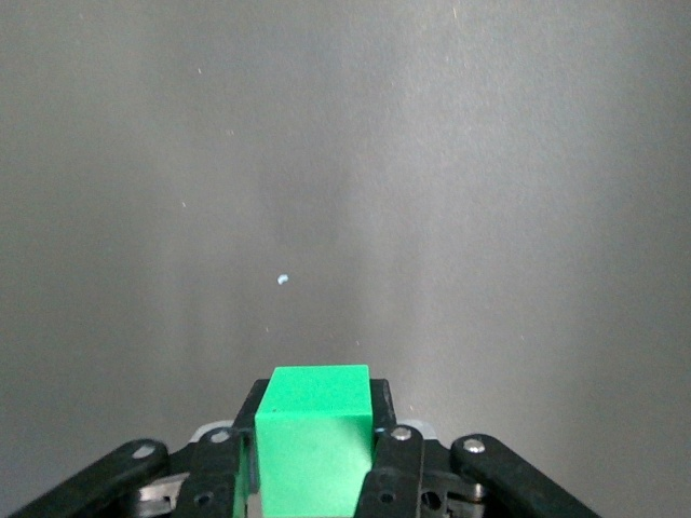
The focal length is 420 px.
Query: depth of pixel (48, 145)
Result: 0.244 m
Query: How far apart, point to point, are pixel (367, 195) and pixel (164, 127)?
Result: 0.124 m
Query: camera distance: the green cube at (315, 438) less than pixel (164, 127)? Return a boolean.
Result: True
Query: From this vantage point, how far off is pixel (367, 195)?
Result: 0.243 m
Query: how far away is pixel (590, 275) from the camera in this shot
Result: 0.247 m
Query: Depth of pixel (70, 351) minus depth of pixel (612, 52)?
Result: 0.039 m
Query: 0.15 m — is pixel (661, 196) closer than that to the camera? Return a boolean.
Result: False
